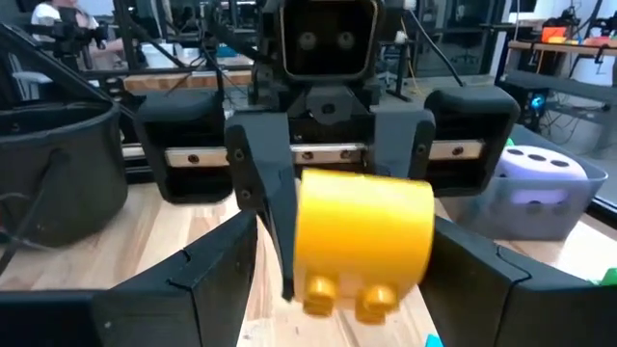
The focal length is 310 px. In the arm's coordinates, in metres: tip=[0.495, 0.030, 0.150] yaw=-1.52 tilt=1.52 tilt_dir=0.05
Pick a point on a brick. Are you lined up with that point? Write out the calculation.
Brick: at (364, 231)
Going straight down, the gripper lands: below the picture
Offset right in the picture ≈ 0.005 m
Offset up in the picture ≈ -0.029 m (measured in the arm's xy plane; from this camera angle, the point appears above the landing spot)
Picture right, in the arm's axes = (cos(yaw), sin(yaw)) = (cos(-1.52), sin(-1.52)) = (0.051, -0.999)
Picture up, in the arm's axes = (-sin(yaw), cos(yaw)) = (0.999, 0.051)
Move = offset right × picture right + offset up × picture up = 0.005 × (0.051, -0.999) + (-0.029) × (0.999, 0.051) = (-0.029, -0.006) m
Goal = tip + move = (0.495, 0.030) + (-0.029, -0.006) = (0.466, 0.024) m
Distance to move = √((-0.029)² + (-0.006)²) = 0.030 m
Lined up (within 0.02 m)? 0.030 ≥ 0.02, so no
